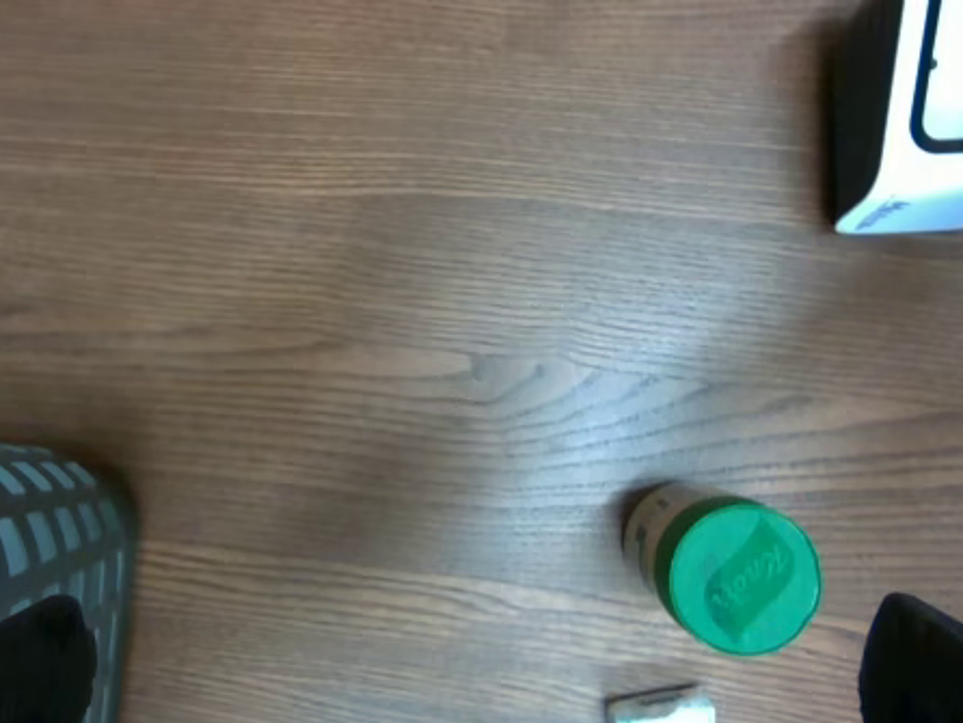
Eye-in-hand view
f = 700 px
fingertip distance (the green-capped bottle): 0.240 m
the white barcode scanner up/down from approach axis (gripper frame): up 0.064 m
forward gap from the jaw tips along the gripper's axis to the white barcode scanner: 0.270 m
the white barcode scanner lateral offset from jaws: right 0.235 m
